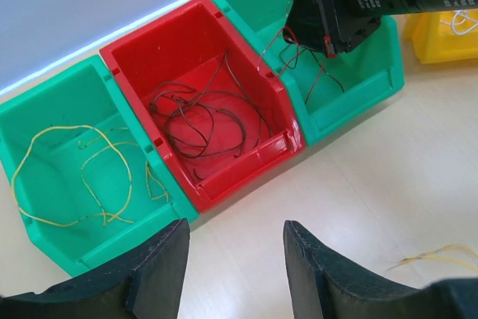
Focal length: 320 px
[request] With respect to the gripper, is the yellow bin seen at [438, 44] located on the left or on the right?
[reply] Relative to my fingers, the yellow bin seen at [438, 44] is on my right.
[request] If I wanted my jaws lined up with the red bin seen at [176, 52], how far would I slide sideways in centimetres?
[reply] Centering the tool tip on the red bin seen at [176, 52] calls for a sideways translation of 7.1 cm left.
[request] How much distance separates the camera from the yellow bin seen at [438, 44] in centimetres?
[reply] The yellow bin seen at [438, 44] sits 32.3 cm from the camera.
